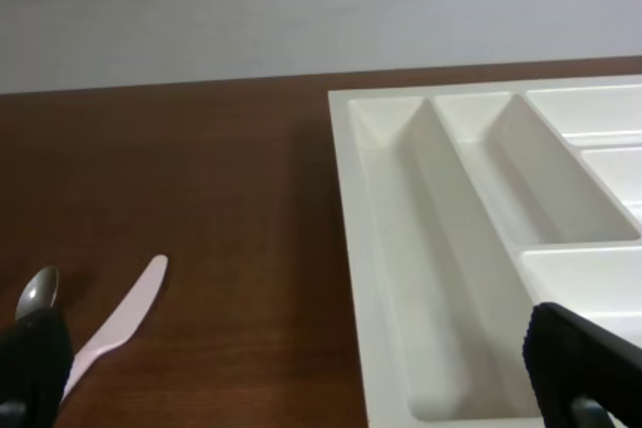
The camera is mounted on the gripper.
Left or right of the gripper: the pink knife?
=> left
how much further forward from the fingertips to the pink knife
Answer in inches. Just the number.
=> 6.4
